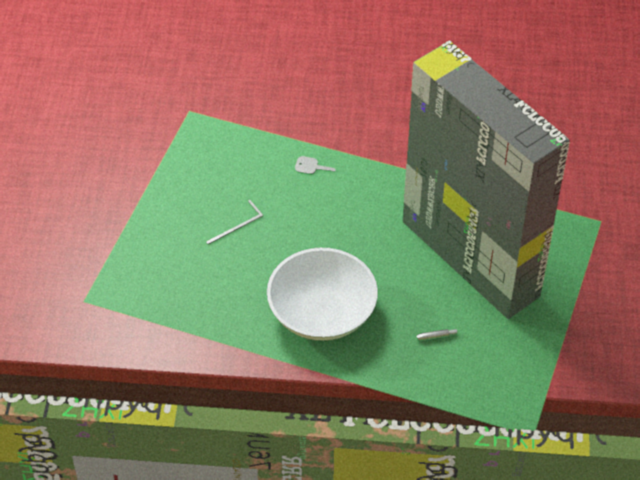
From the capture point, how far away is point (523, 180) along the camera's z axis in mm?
1732

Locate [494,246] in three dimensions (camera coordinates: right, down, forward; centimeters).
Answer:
(20.4, 0.8, 185.7)

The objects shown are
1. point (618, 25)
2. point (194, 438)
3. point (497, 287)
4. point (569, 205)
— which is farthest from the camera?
point (618, 25)

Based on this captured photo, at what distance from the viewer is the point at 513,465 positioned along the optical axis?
1277mm

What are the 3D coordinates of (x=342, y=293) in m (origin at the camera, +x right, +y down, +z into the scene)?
(0.027, 0.065, 1.940)

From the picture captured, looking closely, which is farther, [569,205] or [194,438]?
[569,205]

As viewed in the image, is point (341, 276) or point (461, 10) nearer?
point (341, 276)

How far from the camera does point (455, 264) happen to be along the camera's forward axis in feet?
6.424

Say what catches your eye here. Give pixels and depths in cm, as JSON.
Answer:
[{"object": "bowl", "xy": [322, 293], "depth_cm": 194.1}, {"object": "key", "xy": [309, 166], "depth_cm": 207.0}]

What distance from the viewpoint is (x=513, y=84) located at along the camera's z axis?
2.168 metres

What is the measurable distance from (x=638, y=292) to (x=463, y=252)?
0.732 ft

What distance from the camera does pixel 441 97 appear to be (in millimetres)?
1782

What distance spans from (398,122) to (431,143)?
0.275 metres

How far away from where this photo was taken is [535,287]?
191.4 cm

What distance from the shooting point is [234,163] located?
2.077 m

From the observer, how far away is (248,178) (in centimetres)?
206.1

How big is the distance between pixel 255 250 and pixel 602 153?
0.480m

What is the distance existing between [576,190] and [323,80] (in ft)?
1.246
